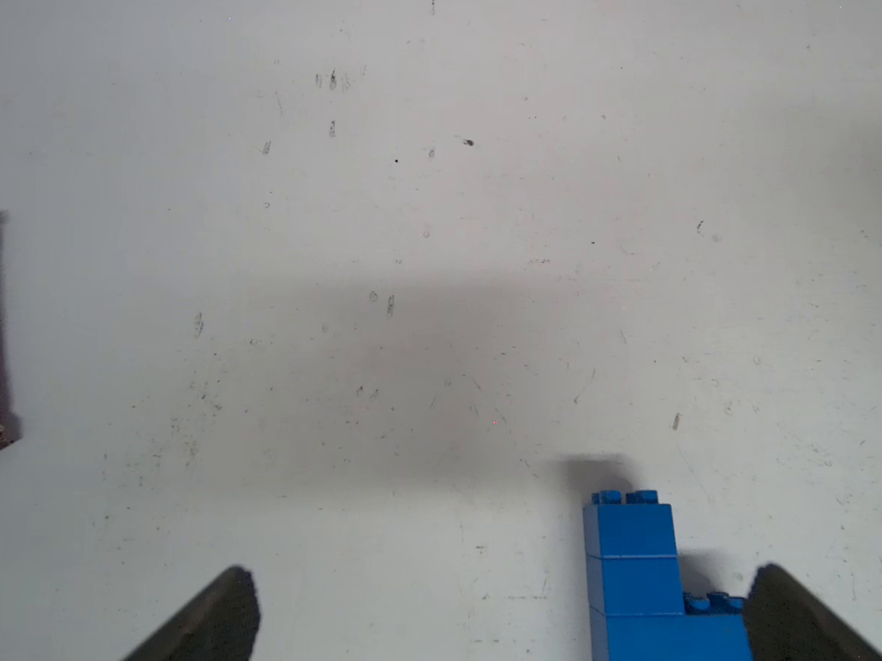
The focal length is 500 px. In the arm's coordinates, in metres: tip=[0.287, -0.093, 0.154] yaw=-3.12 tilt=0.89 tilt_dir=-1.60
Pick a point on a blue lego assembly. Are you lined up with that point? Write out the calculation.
Blue lego assembly: pixel (668, 636)
Where the gripper would land, going straight down: (478, 562)
Error right in the image ~ 0.073 m
Error up in the image ~ -0.024 m
Image right, in the arm's axes = (cos(yaw), sin(yaw)) = (cos(-3.12), sin(-3.12)) = (-1.000, -0.022)
Image up, in the arm's axes = (-sin(yaw), cos(yaw)) = (0.022, -1.000)
Move = error right * image right + error up * image up = 0.073 * (-1.000, -0.022) + (-0.024) * (0.022, -1.000) = (-0.074, 0.022) m
New position = tip + move = (0.287, -0.093) + (-0.074, 0.022) = (0.213, -0.071) m
Distance to move = sqrt((-0.074)**2 + 0.022**2) = 0.077 m
Lined up (within 0.02 m)? 0.077 >= 0.02, so no
